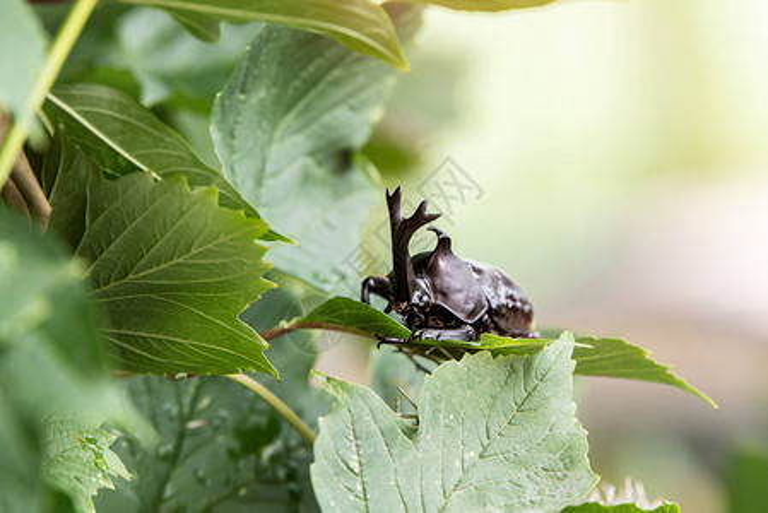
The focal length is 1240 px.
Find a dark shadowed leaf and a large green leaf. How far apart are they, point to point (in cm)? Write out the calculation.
Dark shadowed leaf: at (134, 141), depth ≈ 27.0 cm
Large green leaf: at (454, 349), depth ≈ 28.0 cm
Offset across the image ≈ 8.4 cm
Depth offset = 28.0 - 27.0 = 1.0 cm
Total distance = sqrt(offset across the image^2 + depth offset^2) = sqrt(8.4^2 + 1.0^2) = 8.5 cm
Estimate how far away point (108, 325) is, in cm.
25.1
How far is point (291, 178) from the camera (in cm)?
33.3
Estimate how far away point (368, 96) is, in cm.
34.0
